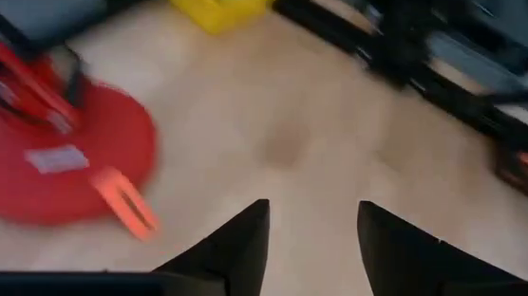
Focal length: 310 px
Input: Tell me how far the end effector's fingertips are from the yellow basket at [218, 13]. [inches] Round it.
Output: 16
